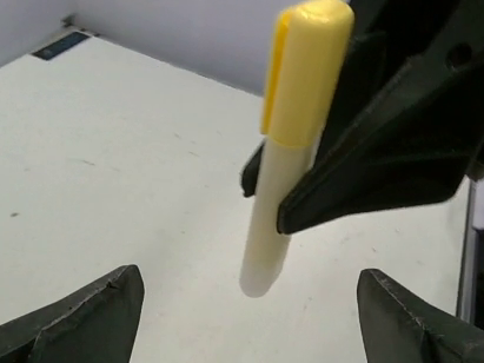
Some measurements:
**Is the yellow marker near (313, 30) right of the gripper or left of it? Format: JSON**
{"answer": "right"}

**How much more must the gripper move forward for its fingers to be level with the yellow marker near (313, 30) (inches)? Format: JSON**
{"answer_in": 1.4}

